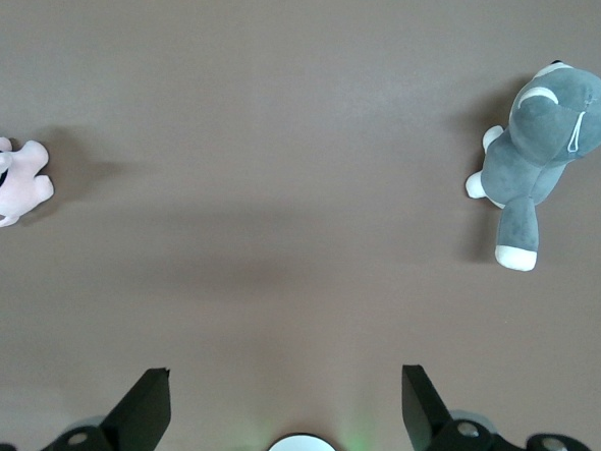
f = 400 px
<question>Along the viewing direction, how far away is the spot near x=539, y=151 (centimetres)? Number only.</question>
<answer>47.9</answer>
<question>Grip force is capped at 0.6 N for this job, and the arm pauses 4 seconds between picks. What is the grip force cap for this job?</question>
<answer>The grip force is capped at 0.6 N.</answer>
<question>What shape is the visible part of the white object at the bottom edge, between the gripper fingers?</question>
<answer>It looks like a rounded dome, like the top of a circle.</answer>
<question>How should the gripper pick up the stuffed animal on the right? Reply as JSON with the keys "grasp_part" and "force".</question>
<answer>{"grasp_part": "torso", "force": "gentle"}</answer>
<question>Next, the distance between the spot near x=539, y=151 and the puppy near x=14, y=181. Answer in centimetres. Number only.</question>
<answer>72.9</answer>
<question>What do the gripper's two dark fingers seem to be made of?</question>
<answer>They look like they are made of rigid black plastic or coated metal.</answer>
